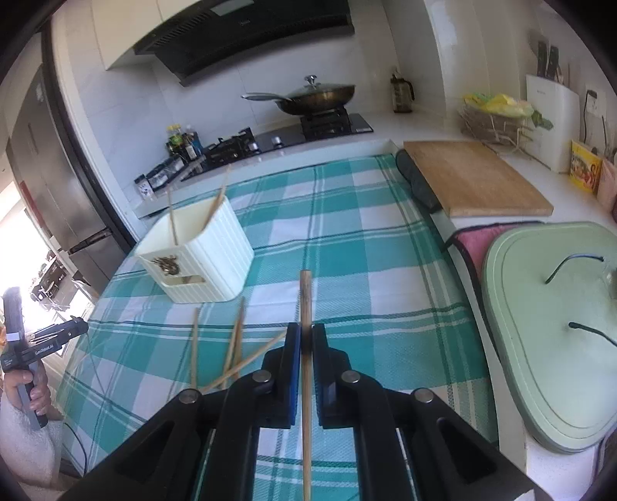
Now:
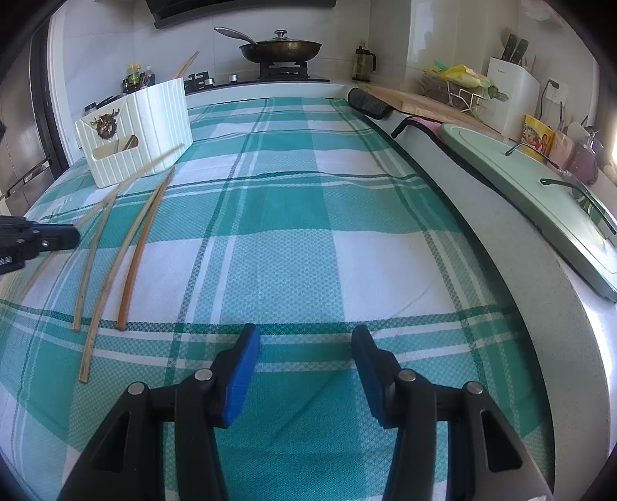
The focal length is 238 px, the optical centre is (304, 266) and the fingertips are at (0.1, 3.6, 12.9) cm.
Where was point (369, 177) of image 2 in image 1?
[415, 315]
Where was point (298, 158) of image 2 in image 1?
[354, 292]
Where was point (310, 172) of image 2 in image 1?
[364, 316]
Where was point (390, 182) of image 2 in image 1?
[433, 321]
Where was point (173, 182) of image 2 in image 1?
[247, 320]
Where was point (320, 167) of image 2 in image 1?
[373, 305]
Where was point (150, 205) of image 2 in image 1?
[234, 349]
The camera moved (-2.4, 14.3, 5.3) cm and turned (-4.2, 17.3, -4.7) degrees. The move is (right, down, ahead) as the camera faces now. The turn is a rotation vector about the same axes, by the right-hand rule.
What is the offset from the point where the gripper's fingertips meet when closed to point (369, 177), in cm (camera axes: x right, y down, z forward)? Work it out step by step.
Same point in image 1: (415, 315)
Lens distortion: too large to triangulate
Depth ≈ 23.8 cm
Right of the camera ≈ 7.0 cm
Down from the camera ≈ -9.6 cm
From the fingertips = (right, down, depth) − fingertips = (7.0, -9.6, 23.8) − (0.1, 3.6, 12.9) = (6.9, -13.2, 10.9) cm
Between the fingers? no
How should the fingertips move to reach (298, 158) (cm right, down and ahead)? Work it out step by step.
Same point in image 1: (354, 292)
Lens distortion: too large to triangulate
Depth ≈ 26.9 cm
Right of the camera ≈ -0.8 cm
Down from the camera ≈ -13.2 cm
From the fingertips = (right, down, depth) − fingertips = (-0.8, -13.2, 26.9) − (0.1, 3.6, 12.9) = (-0.9, -16.8, 14.0) cm
Between the fingers? no
